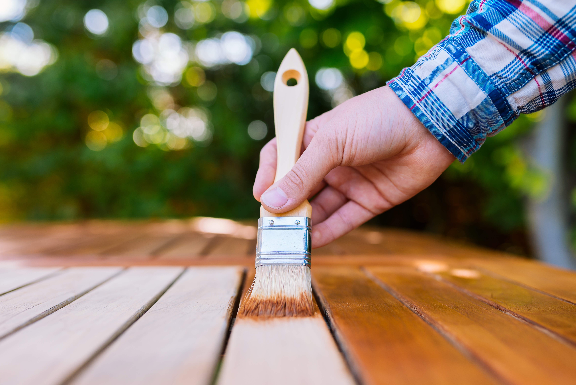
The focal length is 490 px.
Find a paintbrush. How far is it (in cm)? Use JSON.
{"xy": [291, 225], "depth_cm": 35.7}
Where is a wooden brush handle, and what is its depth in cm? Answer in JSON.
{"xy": [290, 122], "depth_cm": 39.6}
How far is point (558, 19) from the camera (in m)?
0.333
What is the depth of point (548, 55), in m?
0.346
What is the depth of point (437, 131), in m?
0.380
